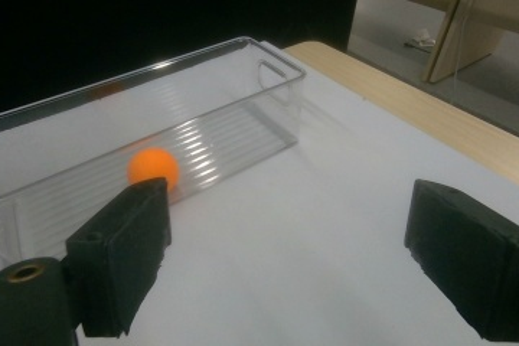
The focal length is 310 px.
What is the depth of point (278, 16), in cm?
133.7
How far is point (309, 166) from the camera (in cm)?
28.6
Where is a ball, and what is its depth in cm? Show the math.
Location: (154, 169)
Edges: (128, 162), (178, 172)
Size in the image = sqrt((178 - 128)**2 + (172 - 162)**2) = 51 px
Physical size ~ 4.0 cm
Distance = focal length * physical size / size in the image = 310 * 4.0 / 51 = 24.3 cm
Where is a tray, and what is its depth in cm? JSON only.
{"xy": [242, 80], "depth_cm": 34.2}
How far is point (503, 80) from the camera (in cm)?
156.9
